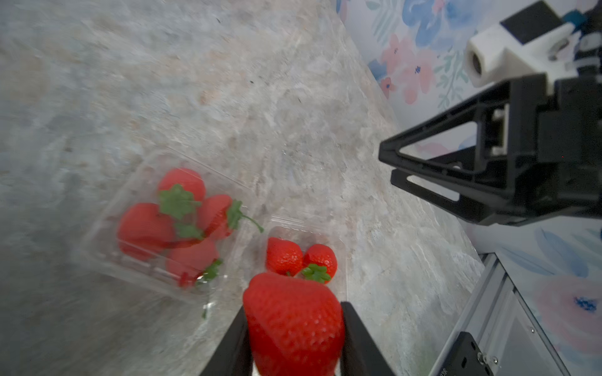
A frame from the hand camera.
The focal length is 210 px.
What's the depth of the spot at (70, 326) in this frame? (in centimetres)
15.1 centimetres.
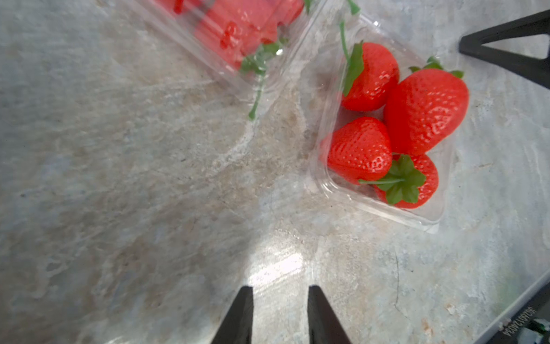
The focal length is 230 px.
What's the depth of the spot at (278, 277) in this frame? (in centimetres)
14.4 centimetres.
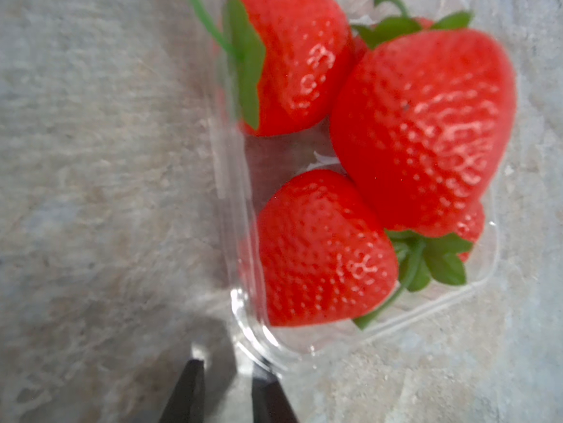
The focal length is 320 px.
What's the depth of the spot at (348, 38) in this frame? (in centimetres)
9.5 centimetres.
